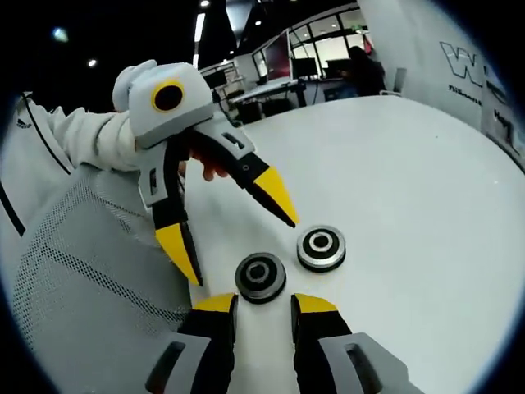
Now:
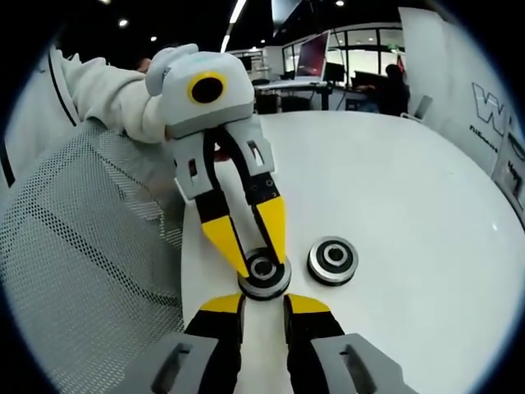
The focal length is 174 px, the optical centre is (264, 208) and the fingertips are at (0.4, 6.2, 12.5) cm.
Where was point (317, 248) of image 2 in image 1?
[303, 239]
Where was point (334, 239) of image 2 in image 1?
[318, 227]
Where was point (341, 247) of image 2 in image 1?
[326, 234]
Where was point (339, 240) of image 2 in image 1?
[323, 228]
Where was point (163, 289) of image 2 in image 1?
[178, 306]
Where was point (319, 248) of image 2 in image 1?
[305, 238]
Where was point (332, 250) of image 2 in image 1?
[317, 238]
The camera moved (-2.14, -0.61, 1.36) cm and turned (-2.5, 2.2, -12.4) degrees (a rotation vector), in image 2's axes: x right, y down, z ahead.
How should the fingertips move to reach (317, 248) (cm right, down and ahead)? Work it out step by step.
In image 1: (303, 239)
Lens distortion: too large to triangulate
Depth by eye ≈ 13.8 cm
Right of the camera ≈ 4.4 cm
Down from the camera ≈ 3.3 cm
From the fingertips = (right, down, depth) - fingertips = (4.4, 3.3, 13.8) - (0.4, 6.2, 12.5) = (4.0, -2.9, 1.3) cm
Between the fingers? no
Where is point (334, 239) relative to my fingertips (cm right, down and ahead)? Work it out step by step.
In image 1: (318, 227)
Lens distortion: too large to triangulate
Depth by eye ≈ 14.3 cm
Right of the camera ≈ 6.1 cm
Down from the camera ≈ 2.7 cm
From the fingertips = (right, down, depth) - fingertips = (6.1, 2.7, 14.3) - (0.4, 6.2, 12.5) = (5.7, -3.5, 1.8) cm
Between the fingers? no
